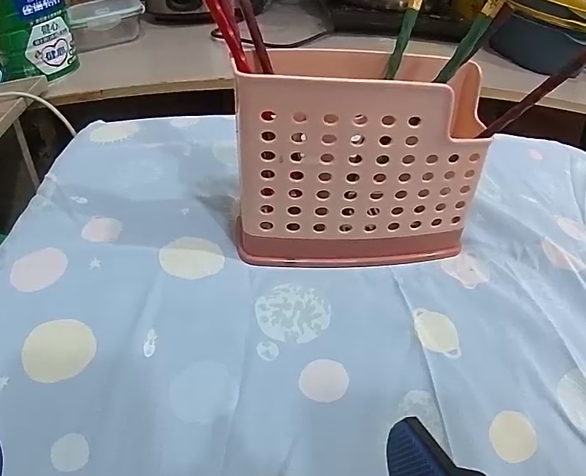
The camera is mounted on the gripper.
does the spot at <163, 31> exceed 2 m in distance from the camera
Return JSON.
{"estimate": false}
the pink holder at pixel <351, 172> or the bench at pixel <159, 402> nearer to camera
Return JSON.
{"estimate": "bench"}
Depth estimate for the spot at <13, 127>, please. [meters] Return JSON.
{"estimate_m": 0.590}
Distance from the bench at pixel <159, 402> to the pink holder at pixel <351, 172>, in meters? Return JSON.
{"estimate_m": 0.188}
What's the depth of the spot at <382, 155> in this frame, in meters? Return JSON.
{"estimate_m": 0.307}
